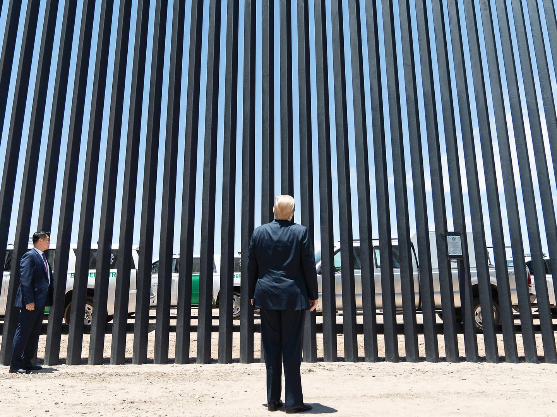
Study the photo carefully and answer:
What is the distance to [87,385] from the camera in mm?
3732

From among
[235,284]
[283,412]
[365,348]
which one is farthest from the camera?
[235,284]

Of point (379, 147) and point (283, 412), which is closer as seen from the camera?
point (283, 412)

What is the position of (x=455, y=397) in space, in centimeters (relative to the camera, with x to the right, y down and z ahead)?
(129, 138, 342)

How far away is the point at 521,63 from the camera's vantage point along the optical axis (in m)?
5.46

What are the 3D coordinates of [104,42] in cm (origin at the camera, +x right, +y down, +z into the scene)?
(-196, -187, 517)

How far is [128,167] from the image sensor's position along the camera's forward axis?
189 inches

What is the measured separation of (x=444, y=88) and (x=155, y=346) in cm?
420

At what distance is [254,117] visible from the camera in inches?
200

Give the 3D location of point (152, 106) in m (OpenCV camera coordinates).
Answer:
(-1.36, -1.11, 4.98)

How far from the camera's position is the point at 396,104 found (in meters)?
5.20

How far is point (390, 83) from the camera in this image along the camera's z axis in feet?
17.3

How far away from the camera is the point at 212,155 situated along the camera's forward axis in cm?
490

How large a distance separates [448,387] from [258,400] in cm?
155

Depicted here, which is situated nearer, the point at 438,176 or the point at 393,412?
the point at 393,412

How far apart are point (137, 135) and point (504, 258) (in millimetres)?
4055

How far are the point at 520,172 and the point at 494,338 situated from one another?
70.1 inches

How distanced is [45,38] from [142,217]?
93.2 inches

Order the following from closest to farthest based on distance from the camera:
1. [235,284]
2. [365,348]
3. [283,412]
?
1. [283,412]
2. [365,348]
3. [235,284]

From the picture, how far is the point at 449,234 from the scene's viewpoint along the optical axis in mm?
4929

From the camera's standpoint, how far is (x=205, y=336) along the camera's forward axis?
181 inches

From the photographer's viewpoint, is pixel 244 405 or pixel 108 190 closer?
pixel 244 405

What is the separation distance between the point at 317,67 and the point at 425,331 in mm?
3098
